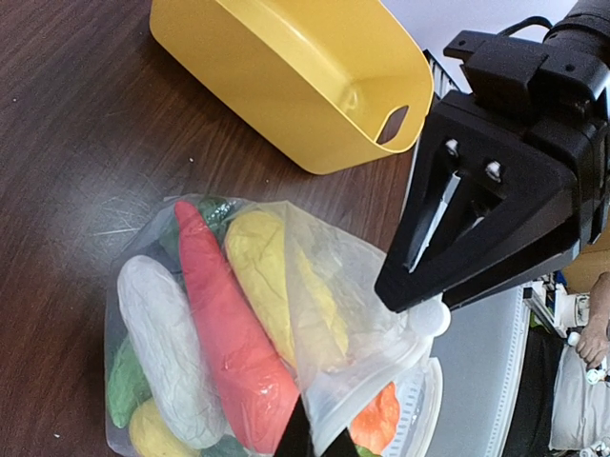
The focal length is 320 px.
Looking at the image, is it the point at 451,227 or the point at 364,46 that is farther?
the point at 364,46

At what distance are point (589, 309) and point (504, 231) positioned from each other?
1.066 meters

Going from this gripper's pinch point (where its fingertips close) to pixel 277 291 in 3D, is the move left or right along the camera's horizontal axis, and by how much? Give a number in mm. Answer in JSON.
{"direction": "left", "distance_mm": 20}

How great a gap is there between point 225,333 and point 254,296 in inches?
1.04

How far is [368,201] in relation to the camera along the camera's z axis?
1.344 feet

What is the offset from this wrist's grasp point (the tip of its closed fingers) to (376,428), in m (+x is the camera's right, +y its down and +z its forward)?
(0.039, 0.067, 0.081)

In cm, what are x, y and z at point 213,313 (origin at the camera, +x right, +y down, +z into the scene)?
(-5.6, 4.2, 17.0)

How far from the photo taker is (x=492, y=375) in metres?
0.553

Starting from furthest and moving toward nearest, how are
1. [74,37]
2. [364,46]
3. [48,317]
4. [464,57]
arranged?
[364,46], [74,37], [48,317], [464,57]

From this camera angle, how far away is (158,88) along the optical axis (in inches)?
10.69

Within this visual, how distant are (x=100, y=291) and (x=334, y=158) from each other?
0.245 m

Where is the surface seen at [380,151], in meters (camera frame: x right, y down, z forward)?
(0.059, -0.075, 0.270)

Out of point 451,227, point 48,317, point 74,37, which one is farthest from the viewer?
point 74,37

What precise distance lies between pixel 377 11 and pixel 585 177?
36.8cm

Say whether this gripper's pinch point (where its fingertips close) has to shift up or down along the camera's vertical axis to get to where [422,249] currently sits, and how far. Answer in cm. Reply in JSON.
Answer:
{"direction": "up", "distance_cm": 4.8}

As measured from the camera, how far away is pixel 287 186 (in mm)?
342

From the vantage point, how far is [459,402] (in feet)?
1.555

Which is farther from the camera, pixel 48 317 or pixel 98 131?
pixel 98 131

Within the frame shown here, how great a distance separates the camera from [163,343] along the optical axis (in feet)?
0.528

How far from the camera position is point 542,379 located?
76.1 centimetres

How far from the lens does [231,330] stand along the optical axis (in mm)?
166

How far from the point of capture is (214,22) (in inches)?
8.22

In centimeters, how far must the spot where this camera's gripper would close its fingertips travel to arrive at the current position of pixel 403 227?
7.2

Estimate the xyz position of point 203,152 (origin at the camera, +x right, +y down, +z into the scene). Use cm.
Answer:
(-10.7, -8.3, 29.3)

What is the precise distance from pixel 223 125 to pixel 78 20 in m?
0.211

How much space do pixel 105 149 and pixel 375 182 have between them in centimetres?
32.7

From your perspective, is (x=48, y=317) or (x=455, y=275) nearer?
(x=455, y=275)
